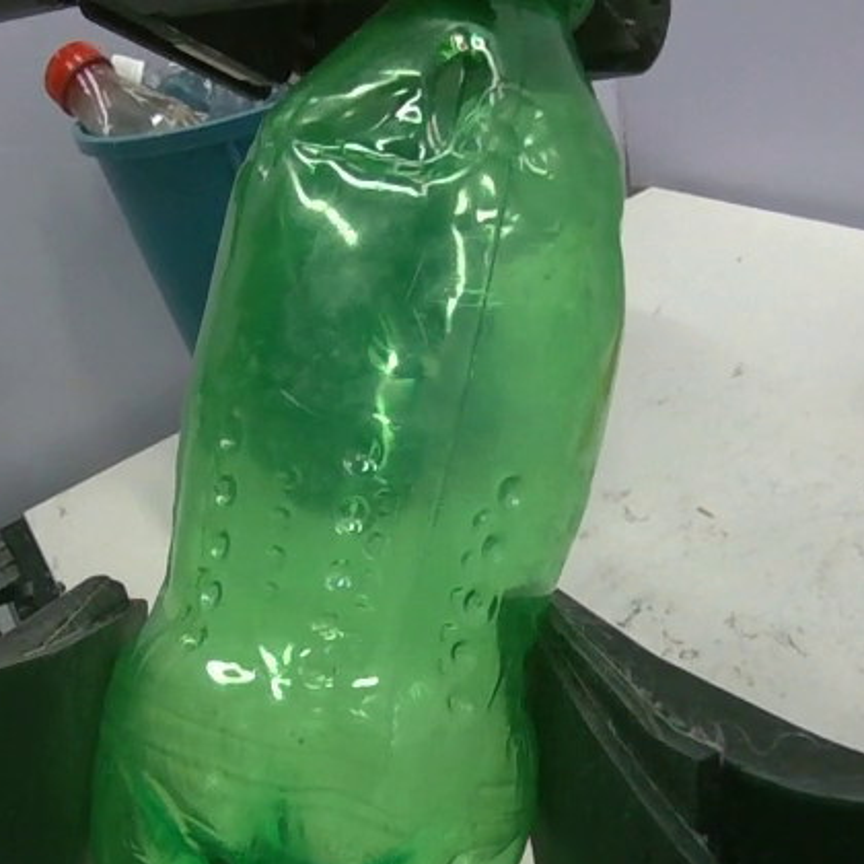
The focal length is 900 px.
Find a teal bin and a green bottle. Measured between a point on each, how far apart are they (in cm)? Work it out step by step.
Teal bin: at (167, 169), depth: about 45.7 cm
Green bottle: at (317, 745), depth: about 10.7 cm
Difference across the image: about 21.3 cm
Depth difference = 45.7 - 10.7 = 35.0 cm
Straight-line distance = sqrt(difference across the image^2 + depth difference^2) = sqrt(21.3^2 + 35.0^2) = 41.0 cm
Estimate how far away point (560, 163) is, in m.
0.113
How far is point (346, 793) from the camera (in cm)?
10.6
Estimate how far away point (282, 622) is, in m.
0.111
